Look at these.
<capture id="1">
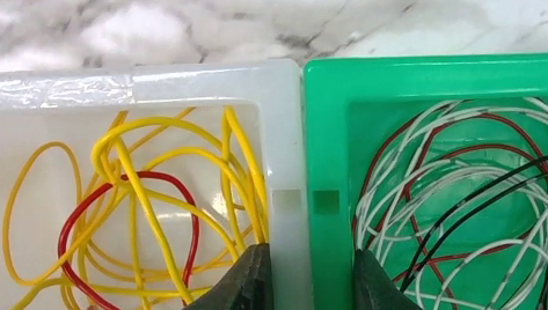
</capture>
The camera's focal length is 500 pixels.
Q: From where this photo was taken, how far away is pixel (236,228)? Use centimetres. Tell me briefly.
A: Roughly 21.2 cm.
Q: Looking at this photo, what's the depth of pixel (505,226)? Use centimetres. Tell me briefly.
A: Maybe 19.9 cm.
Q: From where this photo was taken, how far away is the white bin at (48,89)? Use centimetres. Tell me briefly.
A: Approximately 13.1 cm.
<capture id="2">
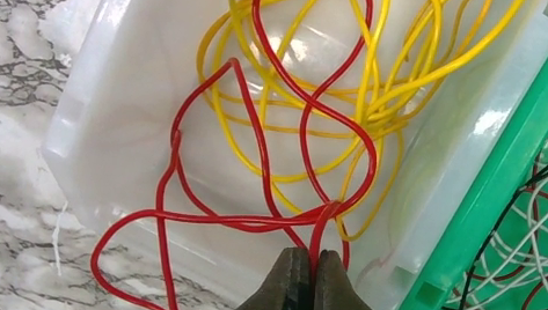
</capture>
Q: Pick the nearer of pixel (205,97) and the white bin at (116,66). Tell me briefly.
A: The white bin at (116,66), by the look of it.
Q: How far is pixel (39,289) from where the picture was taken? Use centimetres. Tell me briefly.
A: Maybe 25.9 cm.
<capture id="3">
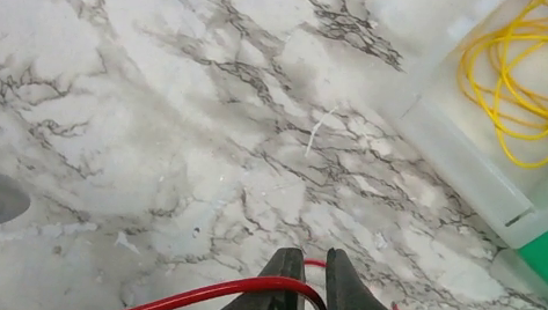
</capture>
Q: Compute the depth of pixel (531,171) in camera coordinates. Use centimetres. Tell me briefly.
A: 31.0 cm.
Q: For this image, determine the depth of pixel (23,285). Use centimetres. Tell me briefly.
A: Looks like 31.4 cm.
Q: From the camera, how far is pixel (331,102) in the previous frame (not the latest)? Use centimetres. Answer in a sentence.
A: Pixel (331,102) in the previous frame (not the latest) sits about 21.8 cm away.
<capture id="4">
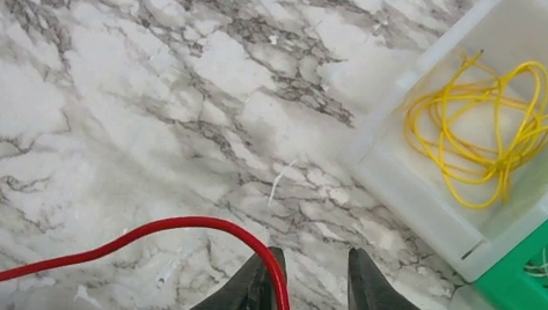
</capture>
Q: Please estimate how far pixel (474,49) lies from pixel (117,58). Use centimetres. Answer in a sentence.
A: The distance is about 25.5 cm.
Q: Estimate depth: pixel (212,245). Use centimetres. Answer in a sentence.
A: Its depth is about 32.6 cm.
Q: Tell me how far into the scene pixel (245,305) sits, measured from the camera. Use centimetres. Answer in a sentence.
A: Pixel (245,305) sits about 9.7 cm away.
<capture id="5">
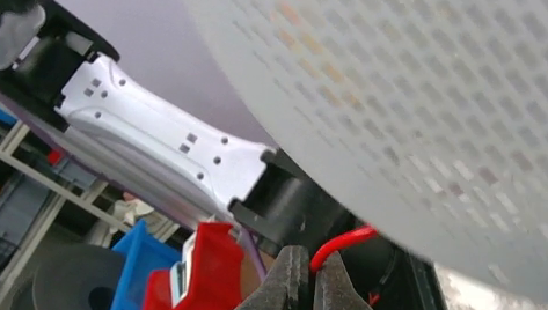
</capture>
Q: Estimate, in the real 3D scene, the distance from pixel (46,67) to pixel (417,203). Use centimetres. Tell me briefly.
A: approx 43.6 cm
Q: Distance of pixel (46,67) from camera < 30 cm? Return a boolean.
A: False
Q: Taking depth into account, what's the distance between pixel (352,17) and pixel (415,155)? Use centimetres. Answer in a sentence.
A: They're about 2.6 cm apart.
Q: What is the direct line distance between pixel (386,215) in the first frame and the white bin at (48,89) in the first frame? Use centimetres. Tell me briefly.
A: About 12.8 cm, straight-line.
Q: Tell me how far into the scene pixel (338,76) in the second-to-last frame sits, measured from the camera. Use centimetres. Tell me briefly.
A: Roughly 38.8 cm.
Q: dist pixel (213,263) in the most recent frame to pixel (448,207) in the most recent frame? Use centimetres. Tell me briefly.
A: Straight line: 58.1 cm.
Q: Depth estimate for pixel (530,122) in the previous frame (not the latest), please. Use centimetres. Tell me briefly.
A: Estimated at 36.8 cm.
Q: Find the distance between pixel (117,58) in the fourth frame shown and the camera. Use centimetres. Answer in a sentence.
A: I'd say 37.5 cm.
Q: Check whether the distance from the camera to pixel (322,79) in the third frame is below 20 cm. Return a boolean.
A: False
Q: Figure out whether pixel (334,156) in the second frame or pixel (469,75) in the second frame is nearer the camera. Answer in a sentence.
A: The closer one is pixel (469,75) in the second frame.
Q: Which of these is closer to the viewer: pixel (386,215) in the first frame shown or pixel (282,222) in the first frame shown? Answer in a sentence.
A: It looks like pixel (282,222) in the first frame shown is nearer.
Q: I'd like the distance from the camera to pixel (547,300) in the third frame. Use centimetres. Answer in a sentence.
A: The depth is 30.1 cm.
